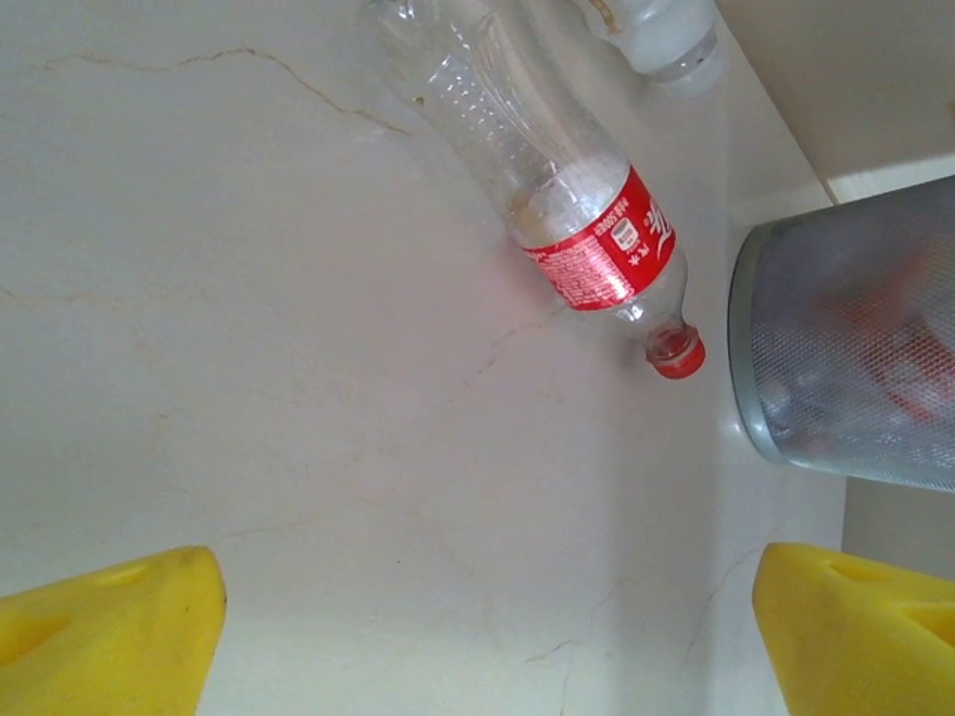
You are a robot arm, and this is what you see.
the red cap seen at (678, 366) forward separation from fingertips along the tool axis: 8.8in
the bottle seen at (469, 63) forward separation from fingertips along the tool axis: 6.6in
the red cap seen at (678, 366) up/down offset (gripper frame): down: 2.9in
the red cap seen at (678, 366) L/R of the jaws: right
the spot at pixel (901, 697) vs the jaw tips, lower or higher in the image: lower
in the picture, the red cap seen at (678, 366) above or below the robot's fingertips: above
